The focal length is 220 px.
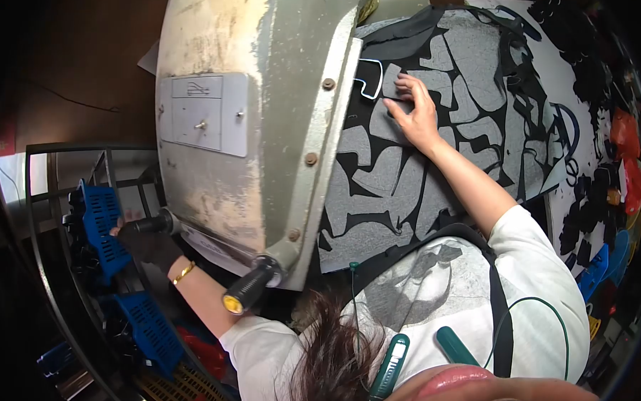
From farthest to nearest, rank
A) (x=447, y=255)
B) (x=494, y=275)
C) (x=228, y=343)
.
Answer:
(x=228, y=343) → (x=447, y=255) → (x=494, y=275)

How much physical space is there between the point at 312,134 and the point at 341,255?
256 millimetres

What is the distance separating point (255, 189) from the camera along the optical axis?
28.0 centimetres

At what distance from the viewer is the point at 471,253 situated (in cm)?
21.9

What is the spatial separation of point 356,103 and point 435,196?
0.796 ft

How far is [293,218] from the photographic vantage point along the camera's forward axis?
1.235 ft

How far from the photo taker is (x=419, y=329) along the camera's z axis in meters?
0.177

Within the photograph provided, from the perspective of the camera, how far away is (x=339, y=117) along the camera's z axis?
364 mm

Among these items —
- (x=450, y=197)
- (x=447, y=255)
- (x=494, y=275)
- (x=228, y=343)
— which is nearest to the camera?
(x=494, y=275)

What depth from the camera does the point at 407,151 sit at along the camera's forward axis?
15.76 inches

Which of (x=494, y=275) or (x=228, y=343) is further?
(x=228, y=343)

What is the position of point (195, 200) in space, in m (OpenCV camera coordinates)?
(-0.209, 0.000, 0.326)

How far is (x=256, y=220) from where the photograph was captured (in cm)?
30.4

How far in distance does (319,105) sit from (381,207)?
0.226 metres

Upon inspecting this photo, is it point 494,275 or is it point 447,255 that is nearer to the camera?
point 494,275

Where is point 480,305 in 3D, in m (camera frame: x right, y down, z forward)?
(0.161, 0.106, 0.160)

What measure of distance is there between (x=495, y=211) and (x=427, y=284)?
0.183 meters

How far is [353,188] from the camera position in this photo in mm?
433

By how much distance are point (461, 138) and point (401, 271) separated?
1.000ft

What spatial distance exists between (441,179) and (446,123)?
0.385ft

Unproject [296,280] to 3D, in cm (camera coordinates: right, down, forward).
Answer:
(-5.0, 16.2, 42.6)

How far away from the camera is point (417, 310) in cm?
19.4
